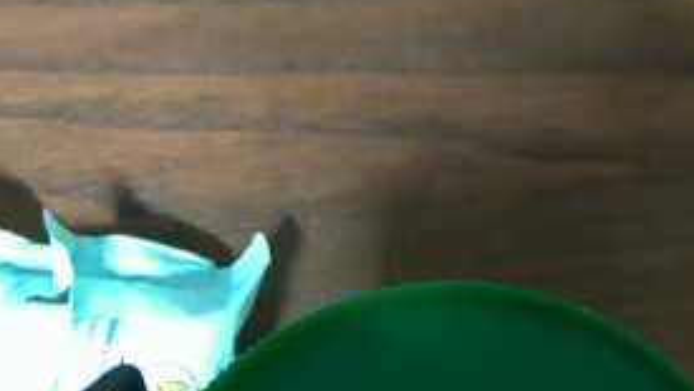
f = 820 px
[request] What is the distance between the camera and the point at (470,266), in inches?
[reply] approximately 6.7 inches
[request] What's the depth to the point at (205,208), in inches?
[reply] approximately 7.2 inches
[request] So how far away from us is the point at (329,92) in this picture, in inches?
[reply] approximately 7.3 inches
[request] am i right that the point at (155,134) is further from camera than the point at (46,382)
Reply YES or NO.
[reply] YES
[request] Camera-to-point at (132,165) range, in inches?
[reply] approximately 7.5 inches
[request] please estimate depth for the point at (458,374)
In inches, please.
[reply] approximately 3.1 inches
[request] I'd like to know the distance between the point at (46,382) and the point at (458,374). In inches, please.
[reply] approximately 3.8 inches
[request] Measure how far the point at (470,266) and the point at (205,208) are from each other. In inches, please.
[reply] approximately 2.3 inches
